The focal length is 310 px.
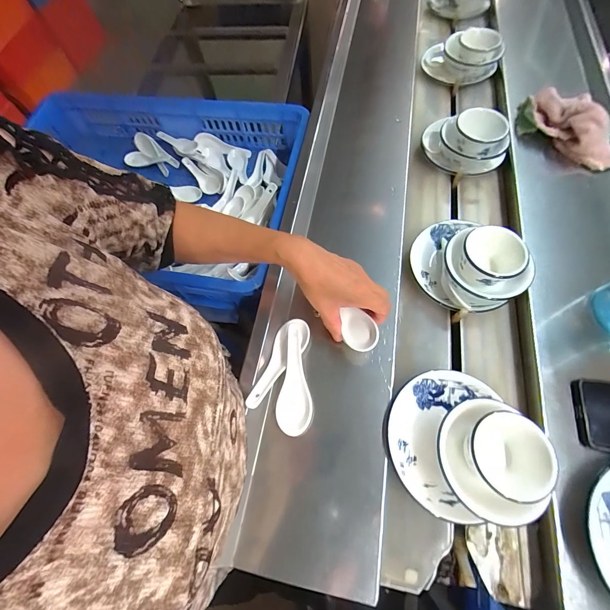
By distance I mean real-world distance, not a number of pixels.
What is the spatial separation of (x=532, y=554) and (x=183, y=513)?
0.382m

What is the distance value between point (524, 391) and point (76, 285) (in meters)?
0.498

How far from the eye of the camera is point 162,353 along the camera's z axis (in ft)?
0.693

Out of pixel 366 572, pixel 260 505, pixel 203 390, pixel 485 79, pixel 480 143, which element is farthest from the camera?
pixel 485 79

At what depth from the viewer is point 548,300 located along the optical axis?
1.476 ft

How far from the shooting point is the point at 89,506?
0.474ft

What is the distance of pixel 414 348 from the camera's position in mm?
422

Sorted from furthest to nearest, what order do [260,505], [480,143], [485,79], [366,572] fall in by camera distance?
[485,79]
[480,143]
[260,505]
[366,572]

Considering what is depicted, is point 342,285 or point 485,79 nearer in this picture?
point 342,285

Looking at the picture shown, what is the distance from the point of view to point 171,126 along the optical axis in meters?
0.705

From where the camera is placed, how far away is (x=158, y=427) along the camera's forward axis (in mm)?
195

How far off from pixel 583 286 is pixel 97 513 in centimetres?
57.7

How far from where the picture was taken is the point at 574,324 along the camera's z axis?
0.430 metres

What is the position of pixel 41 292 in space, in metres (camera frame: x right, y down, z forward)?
(-0.139, -0.007, 0.163)

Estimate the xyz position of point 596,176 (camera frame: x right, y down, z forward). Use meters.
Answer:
(0.470, -0.206, 0.488)

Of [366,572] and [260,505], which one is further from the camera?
[260,505]

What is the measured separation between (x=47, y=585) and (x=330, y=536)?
0.262 metres

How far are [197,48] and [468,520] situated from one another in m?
1.625

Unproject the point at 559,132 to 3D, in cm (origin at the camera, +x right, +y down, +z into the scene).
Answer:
(41.6, -28.0, 49.3)

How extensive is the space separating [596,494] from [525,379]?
0.133 meters

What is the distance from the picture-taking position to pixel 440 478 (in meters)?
0.343

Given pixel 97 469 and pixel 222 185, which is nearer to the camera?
pixel 97 469

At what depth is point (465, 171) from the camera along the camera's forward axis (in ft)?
1.683
